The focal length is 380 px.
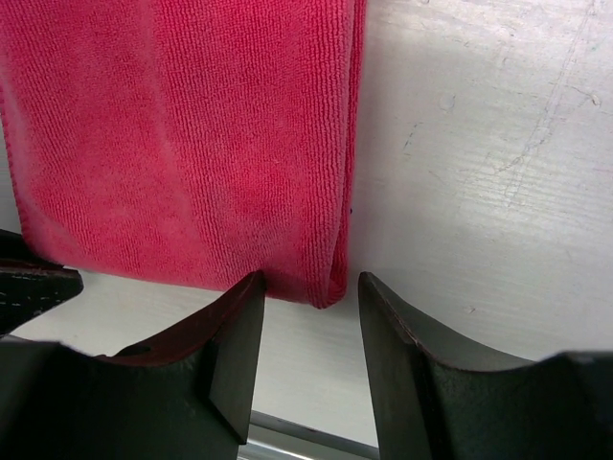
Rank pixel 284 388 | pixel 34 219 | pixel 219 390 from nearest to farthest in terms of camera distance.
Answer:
1. pixel 219 390
2. pixel 34 219
3. pixel 284 388

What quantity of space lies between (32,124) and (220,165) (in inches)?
3.01

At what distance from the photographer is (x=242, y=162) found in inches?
5.20

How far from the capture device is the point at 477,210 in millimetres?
133

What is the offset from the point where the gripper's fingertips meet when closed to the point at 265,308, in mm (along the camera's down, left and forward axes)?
(15, 21, 25)

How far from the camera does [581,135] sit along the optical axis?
116mm

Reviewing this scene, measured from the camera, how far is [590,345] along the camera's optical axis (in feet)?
0.474

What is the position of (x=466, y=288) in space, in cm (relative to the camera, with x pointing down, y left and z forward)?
(2.1, -6.0, 14.7)

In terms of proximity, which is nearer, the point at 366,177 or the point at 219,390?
the point at 219,390

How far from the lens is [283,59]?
11.5cm

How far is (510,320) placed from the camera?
0.148 metres

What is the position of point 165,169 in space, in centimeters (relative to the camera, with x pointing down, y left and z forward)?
(-2.5, 5.5, 14.0)

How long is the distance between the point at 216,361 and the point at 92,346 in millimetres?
180

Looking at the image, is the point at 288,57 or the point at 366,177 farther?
the point at 366,177

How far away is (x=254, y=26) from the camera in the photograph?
11.4 centimetres

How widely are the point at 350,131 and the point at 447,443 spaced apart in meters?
0.093

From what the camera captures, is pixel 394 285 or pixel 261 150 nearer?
pixel 261 150

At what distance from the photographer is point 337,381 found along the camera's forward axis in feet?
0.602

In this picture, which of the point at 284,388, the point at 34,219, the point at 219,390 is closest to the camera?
the point at 219,390

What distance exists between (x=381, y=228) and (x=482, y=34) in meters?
0.071

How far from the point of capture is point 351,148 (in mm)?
127

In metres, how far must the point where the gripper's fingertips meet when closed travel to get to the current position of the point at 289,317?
0.033

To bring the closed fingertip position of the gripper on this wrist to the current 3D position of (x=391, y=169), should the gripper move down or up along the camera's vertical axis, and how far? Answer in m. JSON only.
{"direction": "up", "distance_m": 0.042}

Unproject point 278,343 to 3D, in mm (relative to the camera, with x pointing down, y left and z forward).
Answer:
(52, 17, 182)

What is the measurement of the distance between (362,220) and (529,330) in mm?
79

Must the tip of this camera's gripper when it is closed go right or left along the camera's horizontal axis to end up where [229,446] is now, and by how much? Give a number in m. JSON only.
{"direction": "left", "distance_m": 0.019}

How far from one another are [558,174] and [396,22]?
7.2 centimetres
